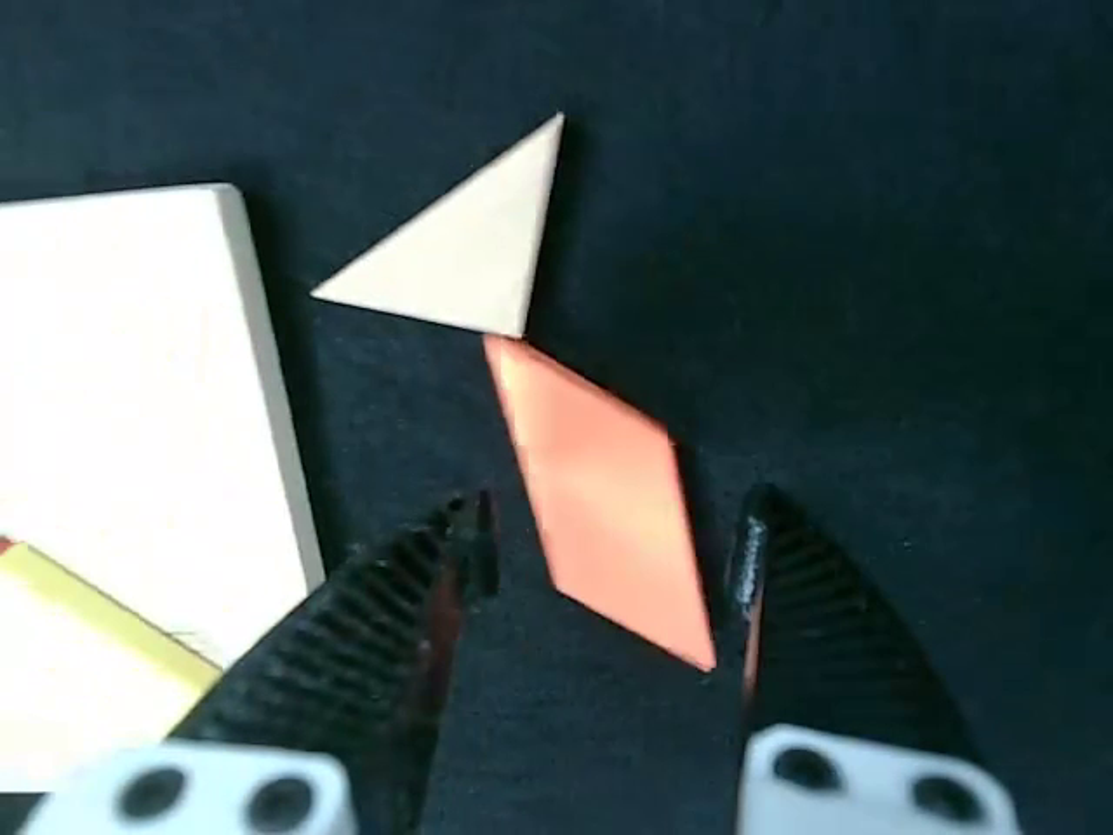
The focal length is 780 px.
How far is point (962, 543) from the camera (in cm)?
14.7
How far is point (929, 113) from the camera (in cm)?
12.1
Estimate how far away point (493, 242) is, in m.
0.13
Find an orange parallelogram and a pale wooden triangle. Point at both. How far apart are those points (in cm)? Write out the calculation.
Orange parallelogram: at (602, 496), depth ≈ 14.4 cm
Pale wooden triangle: at (466, 246), depth ≈ 12.8 cm
Gap across the image ≈ 4.8 cm
Depth gap = 14.4 - 12.8 = 1.6 cm
Distance = √(gap across the image² + depth gap²) = √(4.8² + 1.6²) = 5.1 cm
